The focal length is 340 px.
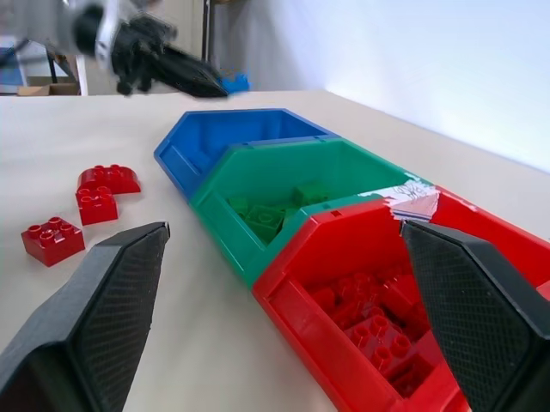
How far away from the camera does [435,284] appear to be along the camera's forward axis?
0.277 feet

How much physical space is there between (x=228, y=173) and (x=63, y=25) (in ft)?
0.628

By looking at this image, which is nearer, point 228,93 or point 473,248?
point 473,248

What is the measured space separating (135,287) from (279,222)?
0.231 meters

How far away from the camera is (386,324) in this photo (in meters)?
0.201

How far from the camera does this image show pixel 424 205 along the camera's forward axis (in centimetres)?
27.3

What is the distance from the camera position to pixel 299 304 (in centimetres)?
20.7

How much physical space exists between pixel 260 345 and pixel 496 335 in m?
0.176

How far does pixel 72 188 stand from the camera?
36.1cm

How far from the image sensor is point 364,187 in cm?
34.0

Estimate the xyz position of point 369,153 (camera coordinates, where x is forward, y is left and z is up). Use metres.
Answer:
(0.346, -0.100, 0.051)

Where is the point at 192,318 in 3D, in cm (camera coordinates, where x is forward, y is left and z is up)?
(23.2, 5.3, -7.9)

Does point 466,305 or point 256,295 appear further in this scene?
point 256,295

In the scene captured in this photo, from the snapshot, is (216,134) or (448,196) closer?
(448,196)

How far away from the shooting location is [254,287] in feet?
0.741

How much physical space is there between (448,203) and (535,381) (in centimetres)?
23.9

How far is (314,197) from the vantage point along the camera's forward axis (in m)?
0.350

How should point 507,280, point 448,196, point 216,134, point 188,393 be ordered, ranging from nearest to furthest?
1. point 507,280
2. point 188,393
3. point 448,196
4. point 216,134

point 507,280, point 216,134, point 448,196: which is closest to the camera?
point 507,280

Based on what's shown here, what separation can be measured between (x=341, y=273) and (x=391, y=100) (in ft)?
2.274

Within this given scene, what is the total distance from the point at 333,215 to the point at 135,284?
6.50 inches

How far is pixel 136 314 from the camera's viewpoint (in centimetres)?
7.7

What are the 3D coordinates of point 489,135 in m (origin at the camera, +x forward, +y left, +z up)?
(0.660, -0.428, 0.133)
